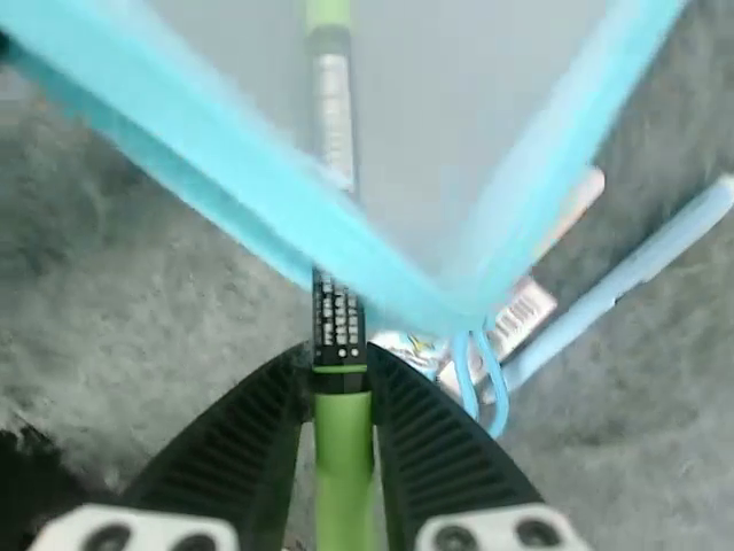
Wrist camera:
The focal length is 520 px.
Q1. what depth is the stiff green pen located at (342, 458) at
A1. 0.12 metres

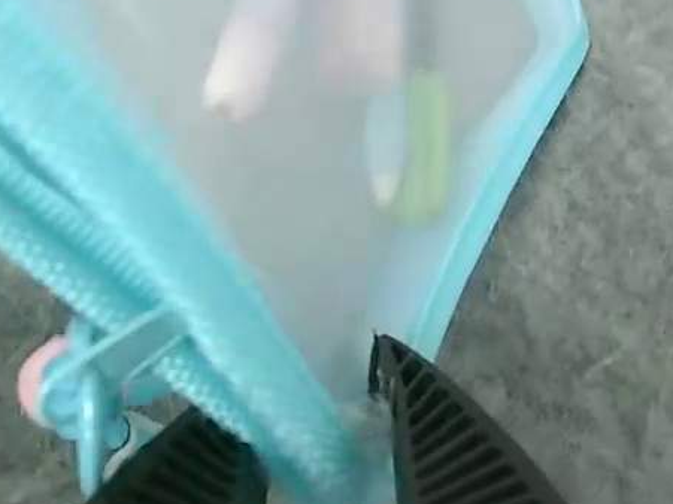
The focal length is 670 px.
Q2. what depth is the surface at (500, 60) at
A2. 0.22 metres

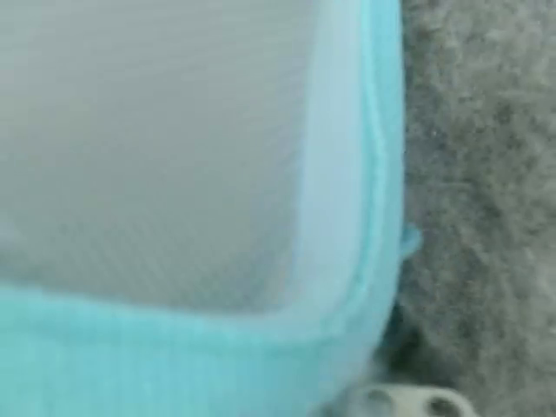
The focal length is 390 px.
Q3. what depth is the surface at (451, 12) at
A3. 0.13 metres

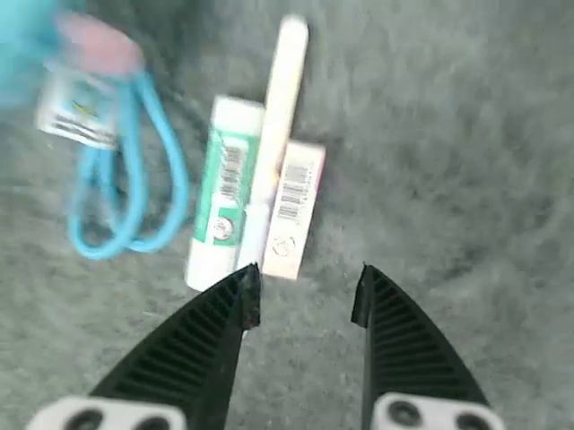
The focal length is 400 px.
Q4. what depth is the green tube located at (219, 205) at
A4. 0.16 metres

